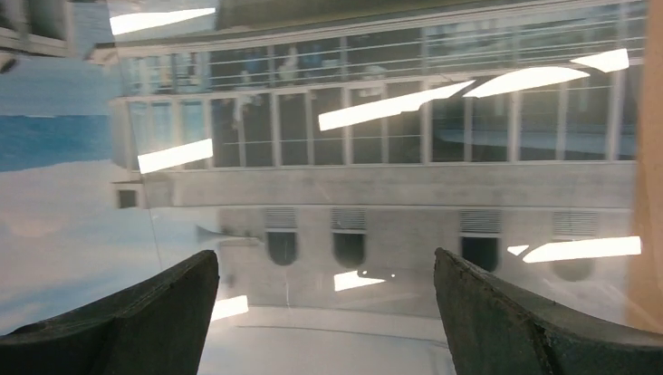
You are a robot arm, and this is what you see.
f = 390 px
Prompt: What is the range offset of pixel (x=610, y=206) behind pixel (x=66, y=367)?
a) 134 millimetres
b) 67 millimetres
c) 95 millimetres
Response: c

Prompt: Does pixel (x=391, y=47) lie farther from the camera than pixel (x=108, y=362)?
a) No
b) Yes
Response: b

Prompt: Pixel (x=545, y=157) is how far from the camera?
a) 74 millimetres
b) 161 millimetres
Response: b

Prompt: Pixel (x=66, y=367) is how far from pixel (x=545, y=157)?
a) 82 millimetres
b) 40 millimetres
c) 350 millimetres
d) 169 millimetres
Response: d

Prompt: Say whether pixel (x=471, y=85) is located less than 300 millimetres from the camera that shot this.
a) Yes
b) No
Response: a

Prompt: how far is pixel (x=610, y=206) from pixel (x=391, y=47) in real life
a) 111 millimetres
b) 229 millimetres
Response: a

